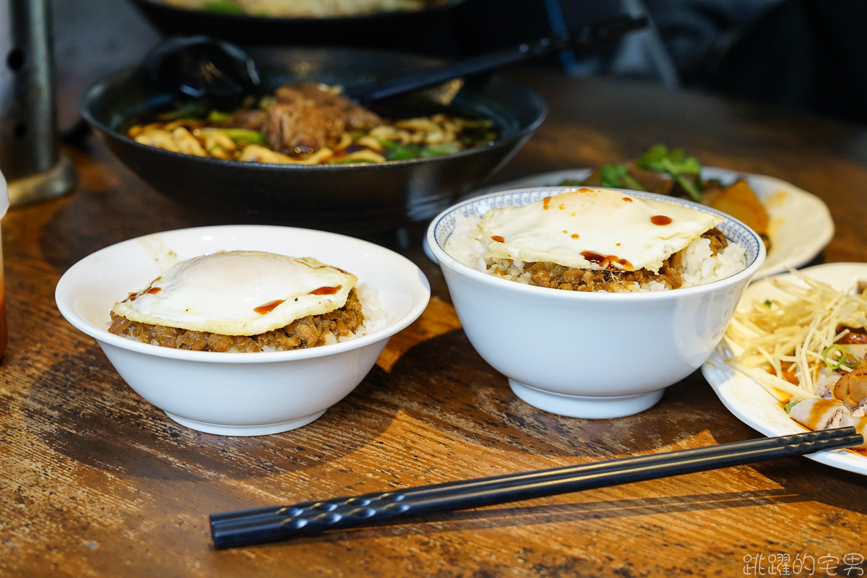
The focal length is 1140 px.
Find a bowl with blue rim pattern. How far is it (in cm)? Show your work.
Location: (587, 325)
Edge pixels: (454, 304), (719, 338)
Span in the image = sqrt((719 - 454)^2 + (338 - 304)^2) = 267 px
Actual span ≈ 9.8 cm
Depth = focal length * actual span / span in the image = 1140 * 9.8 / 267 = 41.8 cm
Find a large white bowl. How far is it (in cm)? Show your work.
Location: (250, 373)
Edge pixels: (60, 311), (408, 324)
Span in the image = sqrt((408 - 60)^2 + (324 - 311)^2) = 348 px
Actual span ≈ 12.5 cm
Depth = focal length * actual span / span in the image = 1140 * 12.5 / 348 = 40.9 cm
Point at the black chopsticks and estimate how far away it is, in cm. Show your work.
Location: (507, 490)
Edge pixels: (211, 531), (861, 438)
Span in the image = sqrt((861 - 211)^2 + (531 - 438)^2) = 657 px
Actual span ≈ 21.2 cm
Depth = focal length * actual span / span in the image = 1140 * 21.2 / 657 = 36.8 cm
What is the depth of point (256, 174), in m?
0.493
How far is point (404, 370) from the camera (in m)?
0.469
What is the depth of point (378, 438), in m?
0.421
